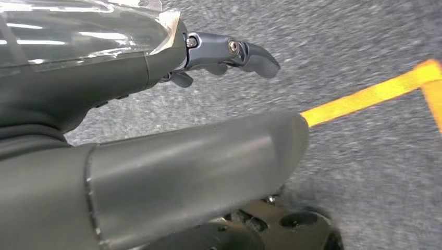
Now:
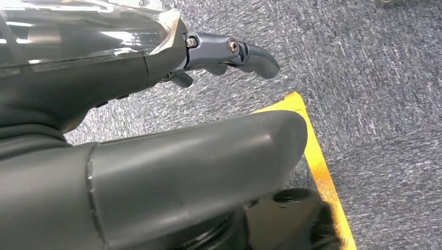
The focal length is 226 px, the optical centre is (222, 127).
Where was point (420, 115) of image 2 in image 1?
out of view
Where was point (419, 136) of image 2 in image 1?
out of view
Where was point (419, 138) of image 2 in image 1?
out of view
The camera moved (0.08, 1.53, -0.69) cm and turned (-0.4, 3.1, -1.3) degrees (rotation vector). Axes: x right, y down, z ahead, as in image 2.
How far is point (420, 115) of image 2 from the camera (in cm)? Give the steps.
In image 1: out of view, so can't triangulate
Depth ~ 22.7 cm
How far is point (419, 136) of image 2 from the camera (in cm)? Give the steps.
In image 1: out of view, so can't triangulate
Depth ~ 22.9 cm
